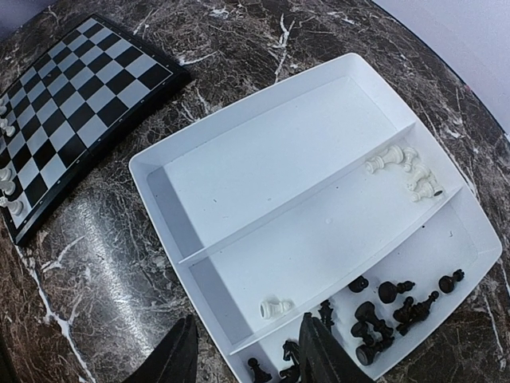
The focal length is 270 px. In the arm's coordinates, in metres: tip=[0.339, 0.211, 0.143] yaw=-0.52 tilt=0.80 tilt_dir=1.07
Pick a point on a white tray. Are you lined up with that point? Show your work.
White tray: pixel (266, 207)
Where the gripper would land if lowered straight down: (251, 307)
Gap right in the image ≈ 0.013 m
Gap up in the image ≈ 0.087 m
Image right, in the arm's axes = (cos(yaw), sin(yaw)) = (cos(-0.52), sin(-0.52)) = (0.868, -0.497)
Image up, in the arm's axes = (-sin(yaw), cos(yaw)) = (0.497, 0.868)
Move = gap right × image right + gap up × image up = 0.013 × (0.868, -0.497) + 0.087 × (0.497, 0.868) = (0.055, 0.069) m
New position = tip + move = (0.339, 0.211) + (0.055, 0.069) = (0.394, 0.280) m
Distance to move = √(0.055² + 0.069²) = 0.088 m
Lined up (within 0.02 m)? 0.088 ≥ 0.02, so no
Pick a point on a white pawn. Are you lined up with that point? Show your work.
White pawn: pixel (394, 155)
Where the gripper would land if lowered straight down: (251, 307)
Gap right in the image ≈ 0.142 m
Gap up in the image ≈ 0.133 m
Image right, in the arm's axes = (cos(yaw), sin(yaw)) = (cos(-0.52), sin(-0.52)) = (0.868, -0.497)
Image up, in the arm's axes = (-sin(yaw), cos(yaw)) = (0.497, 0.868)
Move = gap right × image right + gap up × image up = 0.142 × (0.868, -0.497) + 0.133 × (0.497, 0.868) = (0.189, 0.045) m
New position = tip + move = (0.339, 0.211) + (0.189, 0.045) = (0.528, 0.256) m
Distance to move = √(0.189² + 0.045²) = 0.194 m
Lined up (within 0.02 m)? 0.194 ≥ 0.02, so no
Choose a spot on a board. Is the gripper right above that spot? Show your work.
Board: pixel (88, 92)
Where the gripper would land if lowered straight down: (251, 307)
Gap right in the image ≈ -0.202 m
Gap up in the image ≈ 0.231 m
Image right, in the arm's axes = (cos(yaw), sin(yaw)) = (cos(-0.52), sin(-0.52)) = (0.868, -0.497)
Image up, in the arm's axes = (-sin(yaw), cos(yaw)) = (0.497, 0.868)
Move = gap right × image right + gap up × image up = -0.202 × (0.868, -0.497) + 0.231 × (0.497, 0.868) = (-0.061, 0.301) m
New position = tip + move = (0.339, 0.211) + (-0.061, 0.301) = (0.278, 0.512) m
Distance to move = √((-0.061)² + 0.301²) = 0.307 m
Lined up (within 0.02 m)? 0.307 ≥ 0.02, so no
